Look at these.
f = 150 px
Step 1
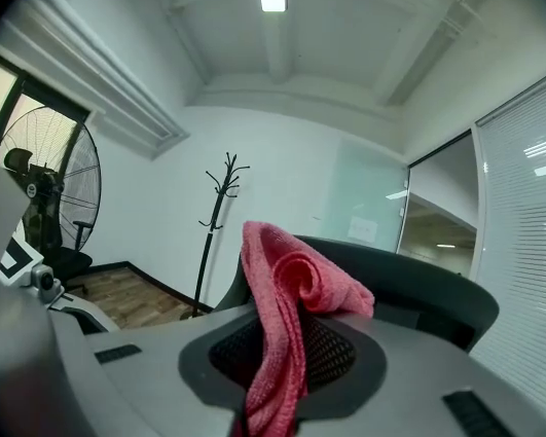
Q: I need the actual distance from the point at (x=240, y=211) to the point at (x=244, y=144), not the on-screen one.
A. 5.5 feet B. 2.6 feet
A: B
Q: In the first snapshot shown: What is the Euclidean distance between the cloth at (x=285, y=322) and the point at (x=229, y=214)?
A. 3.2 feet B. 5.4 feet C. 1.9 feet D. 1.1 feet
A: B
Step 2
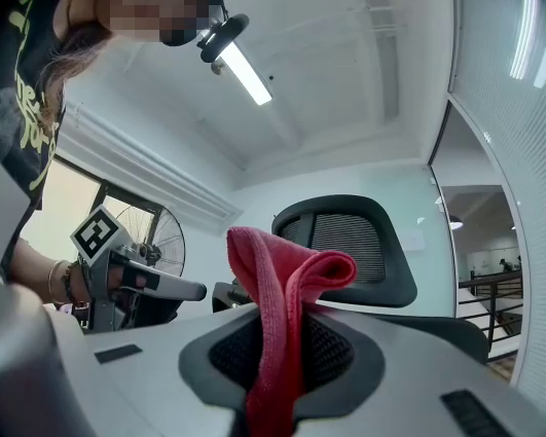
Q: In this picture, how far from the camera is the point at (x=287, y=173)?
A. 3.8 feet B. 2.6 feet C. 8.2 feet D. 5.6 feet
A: C
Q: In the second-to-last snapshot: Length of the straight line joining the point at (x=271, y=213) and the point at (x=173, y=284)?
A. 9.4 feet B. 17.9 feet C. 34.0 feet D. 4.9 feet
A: D
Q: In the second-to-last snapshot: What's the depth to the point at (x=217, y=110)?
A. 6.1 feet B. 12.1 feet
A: A
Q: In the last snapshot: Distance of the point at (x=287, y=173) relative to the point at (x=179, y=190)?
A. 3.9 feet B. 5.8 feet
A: B
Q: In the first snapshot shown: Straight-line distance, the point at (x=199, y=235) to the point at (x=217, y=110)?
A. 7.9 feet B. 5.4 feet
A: B
